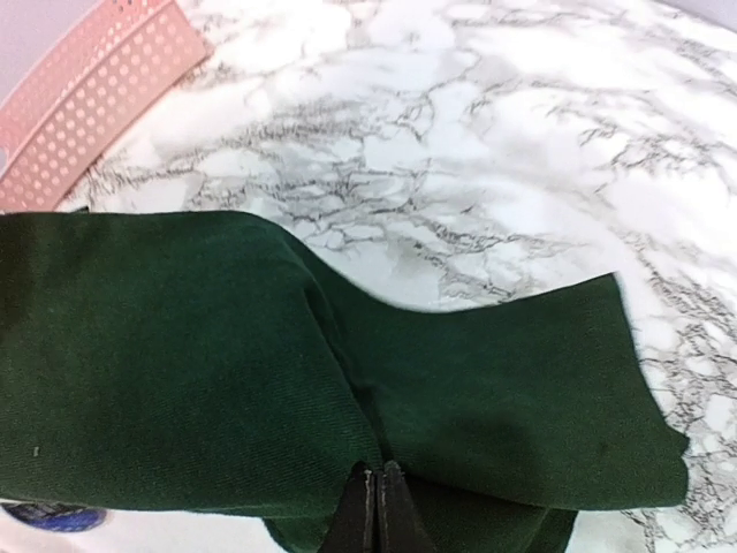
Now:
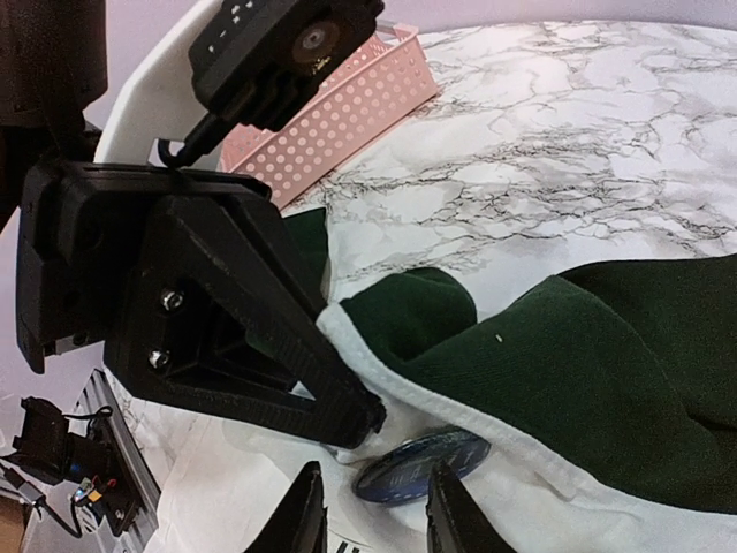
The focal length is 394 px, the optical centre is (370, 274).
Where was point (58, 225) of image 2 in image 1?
moved
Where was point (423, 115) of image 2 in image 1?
[187, 86]
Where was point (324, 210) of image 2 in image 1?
[86, 208]
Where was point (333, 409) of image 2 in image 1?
moved
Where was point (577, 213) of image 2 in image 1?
[312, 216]
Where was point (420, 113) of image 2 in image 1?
[186, 82]
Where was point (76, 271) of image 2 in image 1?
moved
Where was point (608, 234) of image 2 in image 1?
[343, 244]
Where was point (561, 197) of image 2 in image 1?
[298, 195]
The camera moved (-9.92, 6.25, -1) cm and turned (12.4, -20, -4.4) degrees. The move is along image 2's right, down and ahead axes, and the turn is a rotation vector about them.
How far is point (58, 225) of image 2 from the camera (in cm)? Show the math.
Match in image 1: it moved, so can't triangulate
Estimated depth ~ 7.7 cm
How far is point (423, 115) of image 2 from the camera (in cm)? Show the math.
Match in image 1: (187, 86)
Lens distortion: too large to triangulate
Estimated depth ~ 41.6 cm
